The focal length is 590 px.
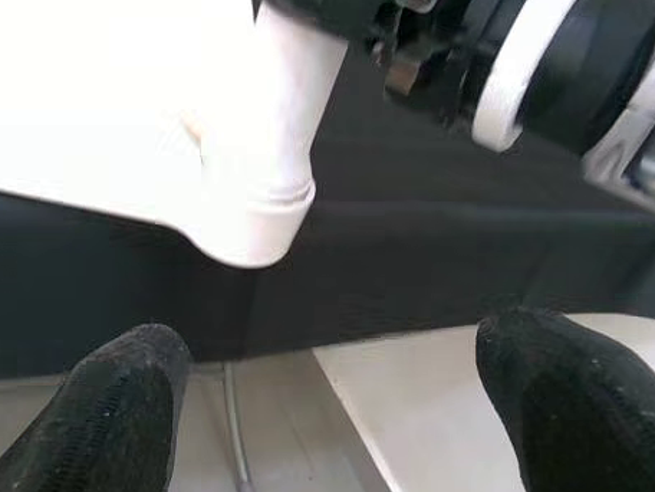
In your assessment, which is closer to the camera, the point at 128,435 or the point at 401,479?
the point at 128,435

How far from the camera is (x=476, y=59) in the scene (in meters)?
0.156

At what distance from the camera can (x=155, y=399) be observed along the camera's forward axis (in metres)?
0.079

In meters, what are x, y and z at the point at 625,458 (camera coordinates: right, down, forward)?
(0.033, 0.024, 0.066)

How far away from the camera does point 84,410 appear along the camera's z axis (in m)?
0.068

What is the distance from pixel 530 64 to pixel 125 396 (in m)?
0.125

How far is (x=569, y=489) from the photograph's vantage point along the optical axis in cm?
7.5

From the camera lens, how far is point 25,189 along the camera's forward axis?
25.0 cm

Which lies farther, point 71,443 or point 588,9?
point 588,9

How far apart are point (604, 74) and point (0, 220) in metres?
0.234

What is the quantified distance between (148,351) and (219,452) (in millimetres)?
876

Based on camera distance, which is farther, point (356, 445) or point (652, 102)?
point (356, 445)

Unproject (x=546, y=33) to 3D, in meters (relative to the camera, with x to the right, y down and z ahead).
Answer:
(0.054, -0.052, 0.149)

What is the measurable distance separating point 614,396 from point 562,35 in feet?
0.357

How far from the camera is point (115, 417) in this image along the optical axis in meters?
0.069

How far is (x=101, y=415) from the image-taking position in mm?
68

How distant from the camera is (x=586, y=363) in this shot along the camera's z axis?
0.248ft
